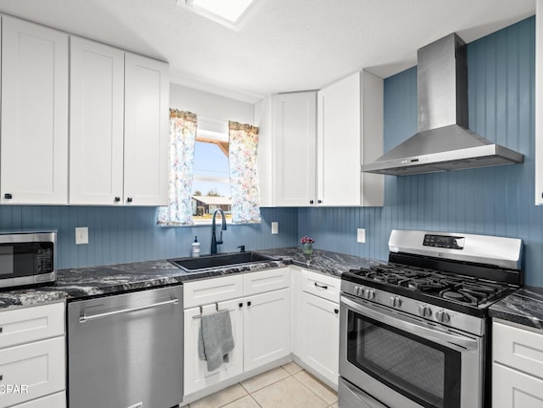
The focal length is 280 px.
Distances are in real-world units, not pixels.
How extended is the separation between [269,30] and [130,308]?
1.92 m

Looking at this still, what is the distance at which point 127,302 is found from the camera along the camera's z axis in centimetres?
164

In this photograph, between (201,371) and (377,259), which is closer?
(201,371)

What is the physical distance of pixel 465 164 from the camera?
5.97 ft

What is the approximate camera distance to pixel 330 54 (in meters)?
2.06

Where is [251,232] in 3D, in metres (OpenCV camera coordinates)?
(-0.21, 0.30, 2.90)

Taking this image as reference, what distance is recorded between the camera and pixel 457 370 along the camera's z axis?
4.46 ft

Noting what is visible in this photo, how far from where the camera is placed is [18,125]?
1.59 m

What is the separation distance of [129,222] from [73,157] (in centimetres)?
65

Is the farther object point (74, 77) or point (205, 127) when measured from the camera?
point (205, 127)

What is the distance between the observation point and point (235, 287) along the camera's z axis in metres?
2.10

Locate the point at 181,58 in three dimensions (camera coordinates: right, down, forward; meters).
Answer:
(-0.68, -1.10, 2.08)

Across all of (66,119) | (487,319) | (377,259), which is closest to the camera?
(487,319)

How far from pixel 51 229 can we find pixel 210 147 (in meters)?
1.49

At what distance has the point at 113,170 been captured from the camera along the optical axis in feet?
6.23

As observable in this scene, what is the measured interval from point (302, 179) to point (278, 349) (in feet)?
5.05

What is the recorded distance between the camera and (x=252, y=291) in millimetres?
2186

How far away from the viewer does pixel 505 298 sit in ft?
4.78

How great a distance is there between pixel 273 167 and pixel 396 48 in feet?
4.46

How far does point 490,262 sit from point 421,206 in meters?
0.59

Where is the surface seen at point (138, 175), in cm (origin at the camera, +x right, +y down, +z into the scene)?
(-97, -21, 200)

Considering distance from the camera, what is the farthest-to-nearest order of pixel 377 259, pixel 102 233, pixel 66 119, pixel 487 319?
1. pixel 377 259
2. pixel 102 233
3. pixel 66 119
4. pixel 487 319
